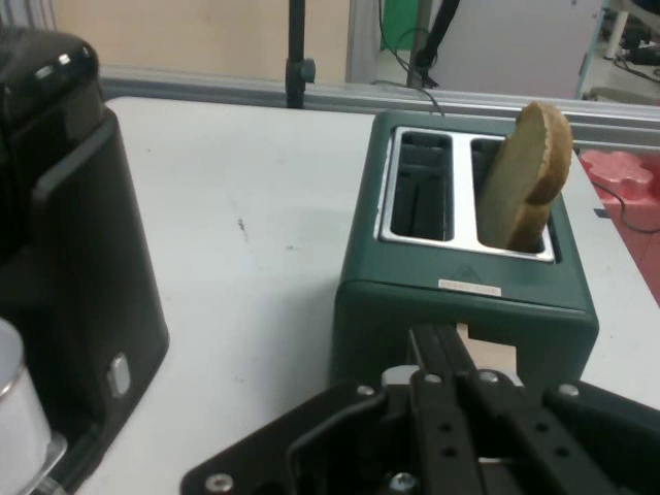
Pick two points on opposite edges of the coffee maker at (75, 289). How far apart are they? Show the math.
Actual size ≈ 25.3 cm
Edges: (14, 28), (111, 441)
Apparent size = √((111 - 14)² + (441 - 28)²) = 424 px
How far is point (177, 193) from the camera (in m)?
0.666
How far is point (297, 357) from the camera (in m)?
0.482
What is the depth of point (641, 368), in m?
0.484
